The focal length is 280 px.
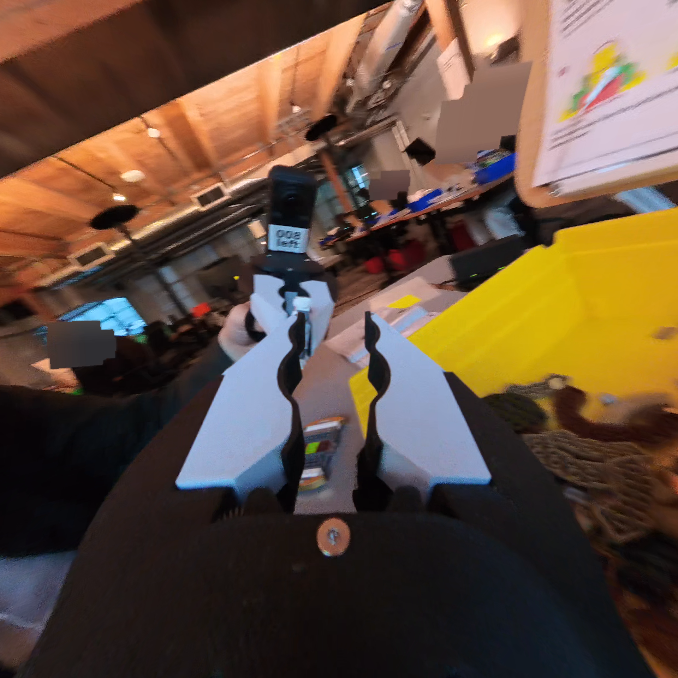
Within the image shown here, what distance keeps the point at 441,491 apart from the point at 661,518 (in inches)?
6.62

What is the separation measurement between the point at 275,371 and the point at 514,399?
237 millimetres

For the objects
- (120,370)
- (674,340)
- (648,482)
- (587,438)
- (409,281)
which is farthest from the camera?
(120,370)

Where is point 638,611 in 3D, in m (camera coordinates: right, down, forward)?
(0.130, 0.118, 0.123)

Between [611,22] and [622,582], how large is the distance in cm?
41.0

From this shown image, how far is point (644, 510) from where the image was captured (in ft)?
0.47

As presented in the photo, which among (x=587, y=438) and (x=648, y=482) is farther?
(x=587, y=438)

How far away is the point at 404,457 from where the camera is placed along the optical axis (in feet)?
0.22

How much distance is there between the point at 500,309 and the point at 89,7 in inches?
137.72

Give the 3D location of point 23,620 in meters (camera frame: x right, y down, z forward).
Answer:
(-0.285, 0.254, 0.257)

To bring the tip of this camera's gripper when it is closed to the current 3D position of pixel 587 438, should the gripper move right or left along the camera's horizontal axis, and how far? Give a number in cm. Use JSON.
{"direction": "right", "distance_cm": 17.2}

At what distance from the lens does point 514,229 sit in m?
2.37

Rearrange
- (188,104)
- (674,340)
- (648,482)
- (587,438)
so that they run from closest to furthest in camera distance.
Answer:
(648,482) < (587,438) < (674,340) < (188,104)

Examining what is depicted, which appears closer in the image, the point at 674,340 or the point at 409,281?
the point at 674,340

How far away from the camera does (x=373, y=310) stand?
72.0cm

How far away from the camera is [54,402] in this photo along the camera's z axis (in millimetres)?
364

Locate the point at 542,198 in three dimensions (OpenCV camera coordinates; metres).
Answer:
(0.234, -0.161, 0.326)

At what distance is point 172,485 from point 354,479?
0.807 feet

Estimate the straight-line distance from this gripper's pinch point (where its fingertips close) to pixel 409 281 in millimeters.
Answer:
686

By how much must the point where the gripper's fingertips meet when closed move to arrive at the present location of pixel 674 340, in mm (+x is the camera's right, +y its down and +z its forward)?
(283, 15, 85)

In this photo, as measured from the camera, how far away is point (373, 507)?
23.9 centimetres

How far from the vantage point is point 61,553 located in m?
0.31

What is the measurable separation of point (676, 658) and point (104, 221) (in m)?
3.32

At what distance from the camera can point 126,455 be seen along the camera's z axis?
38.0 cm

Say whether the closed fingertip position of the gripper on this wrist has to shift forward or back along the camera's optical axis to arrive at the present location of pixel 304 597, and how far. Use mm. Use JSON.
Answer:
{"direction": "back", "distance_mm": 110}

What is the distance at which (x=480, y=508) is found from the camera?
5.8cm

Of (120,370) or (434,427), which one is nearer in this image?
(434,427)
